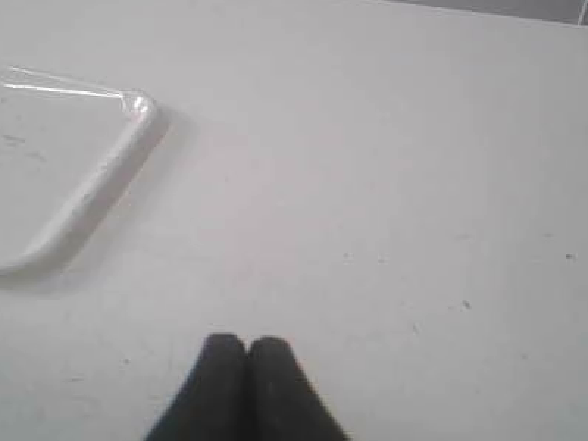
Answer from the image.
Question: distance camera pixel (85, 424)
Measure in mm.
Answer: 279 mm.

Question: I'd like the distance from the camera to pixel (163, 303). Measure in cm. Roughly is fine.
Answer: 33 cm.

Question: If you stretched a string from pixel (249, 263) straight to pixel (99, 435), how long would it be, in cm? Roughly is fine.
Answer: 12 cm.

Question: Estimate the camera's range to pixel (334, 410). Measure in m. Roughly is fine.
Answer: 0.30 m.

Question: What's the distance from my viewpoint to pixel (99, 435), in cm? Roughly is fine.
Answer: 28 cm.

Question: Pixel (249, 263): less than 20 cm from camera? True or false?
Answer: False.

